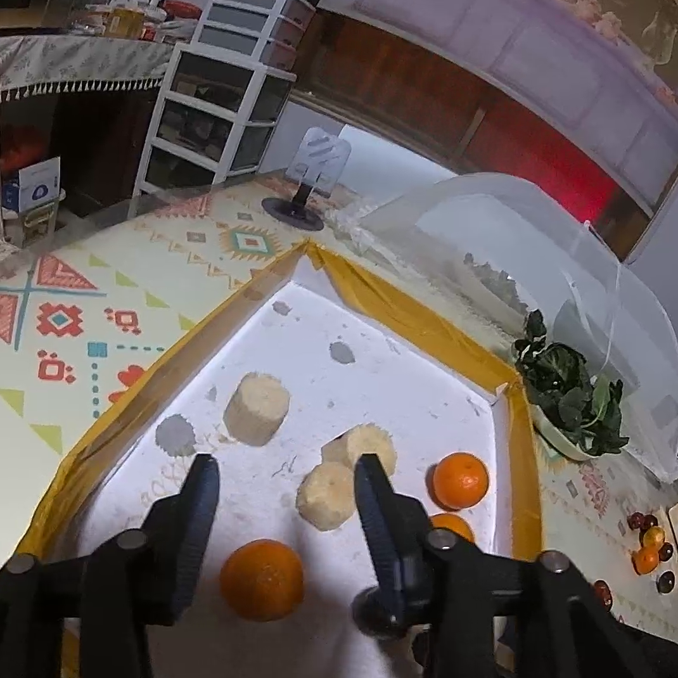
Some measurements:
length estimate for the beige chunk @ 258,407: 3.8 cm
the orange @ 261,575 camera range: 13.0 cm
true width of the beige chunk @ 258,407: 2.7 cm
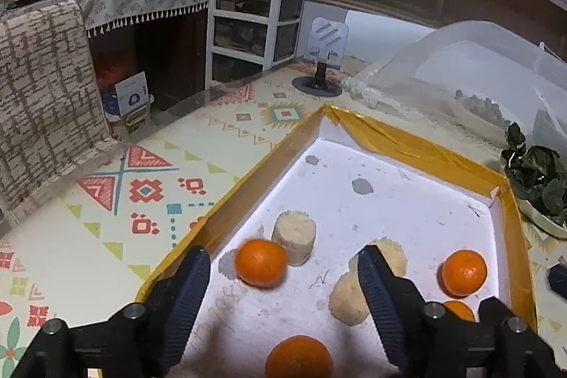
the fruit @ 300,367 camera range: 12.3 cm
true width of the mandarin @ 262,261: 3.2 cm
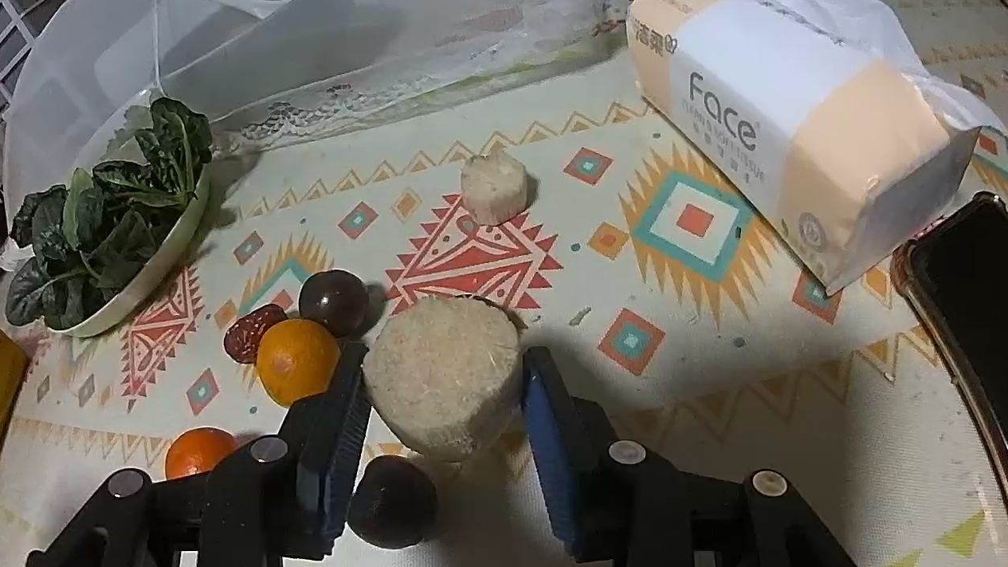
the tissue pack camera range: 11.9 cm
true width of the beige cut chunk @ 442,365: 3.7 cm
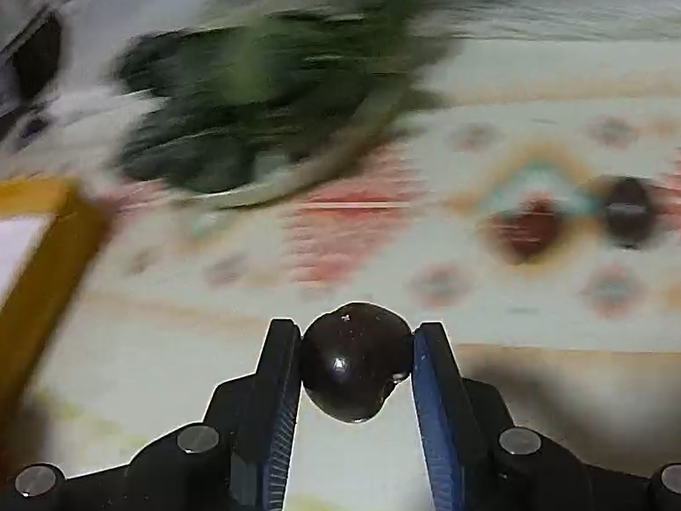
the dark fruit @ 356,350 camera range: 11.2 cm
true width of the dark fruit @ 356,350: 2.3 cm
